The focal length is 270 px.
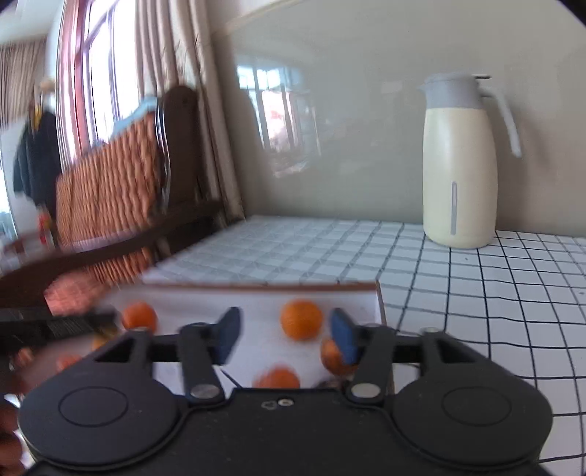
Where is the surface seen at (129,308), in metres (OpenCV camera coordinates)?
(-0.184, 0.068, 0.276)

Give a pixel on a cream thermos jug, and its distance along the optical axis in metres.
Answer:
[457, 165], 0.331 metres

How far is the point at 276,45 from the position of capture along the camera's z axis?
0.53 m

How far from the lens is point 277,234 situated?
56.4cm

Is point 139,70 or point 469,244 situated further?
point 139,70

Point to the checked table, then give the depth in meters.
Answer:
[494,293], 0.256 meters

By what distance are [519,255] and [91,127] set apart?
2.28 metres

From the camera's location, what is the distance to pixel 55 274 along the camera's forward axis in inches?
13.70

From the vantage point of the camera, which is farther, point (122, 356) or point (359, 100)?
point (359, 100)

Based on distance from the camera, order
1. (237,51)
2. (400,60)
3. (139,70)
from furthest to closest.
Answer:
(139,70) → (237,51) → (400,60)

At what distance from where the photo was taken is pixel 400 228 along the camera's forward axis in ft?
1.62

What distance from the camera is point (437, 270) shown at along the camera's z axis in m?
0.33

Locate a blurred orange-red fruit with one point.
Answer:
[277, 378]

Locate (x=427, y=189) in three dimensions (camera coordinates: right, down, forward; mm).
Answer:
(226, -97, 393)

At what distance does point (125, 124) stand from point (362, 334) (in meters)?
1.01

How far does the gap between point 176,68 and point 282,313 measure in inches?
30.69

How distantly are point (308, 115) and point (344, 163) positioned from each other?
140mm

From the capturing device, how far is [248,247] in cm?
51.9

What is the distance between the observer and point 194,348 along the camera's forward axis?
77 millimetres

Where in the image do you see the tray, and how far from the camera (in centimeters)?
(256, 296), 27.8 centimeters

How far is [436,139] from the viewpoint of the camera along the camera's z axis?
34.7 centimetres
